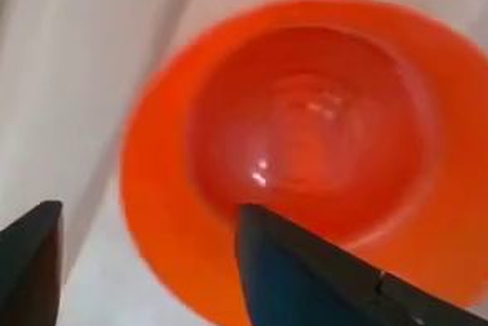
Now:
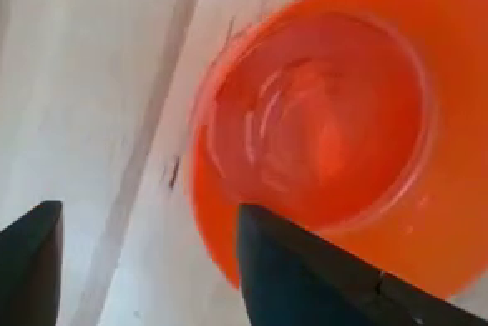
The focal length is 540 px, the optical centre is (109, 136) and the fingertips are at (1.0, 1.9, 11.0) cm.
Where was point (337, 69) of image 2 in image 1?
[339, 86]
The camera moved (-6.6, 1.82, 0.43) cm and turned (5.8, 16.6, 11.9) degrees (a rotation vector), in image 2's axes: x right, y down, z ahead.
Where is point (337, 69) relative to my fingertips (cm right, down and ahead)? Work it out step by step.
Match in image 1: (339, 86)
Lens distortion: small
With the camera's turn undone = (339, 86) rotated by (-5.8, -16.6, -11.9) degrees = (162, 115)
Parallax in x = 162 - 337 = -175 px
Pixels from centre = 162 - 109 = 53 px
Depth = (focal length * move right - pixels from centre * move ahead) / parallax = (540 * (-6.6) - 53 * 0.43) / (-175) = (-3564 - 22.79) / (-175) = -3586.79 / (-175) = 20.5 cm
Right of the camera = (x - centre x) * depth / focal length = (337 - 109) * 20.5 / 540 = 8.7 cm
Down from the camera = (y - centre y) * depth / focal length = (69 - 136) * 20.5 / 540 = -2.5 cm
Offset = (right, down, depth) - fingertips = (8.7, -2.5, 20.5) - (1.0, 1.9, 11.0) = (7.7, -4.4, 9.5) cm
Is that point where the fingertips would close? no
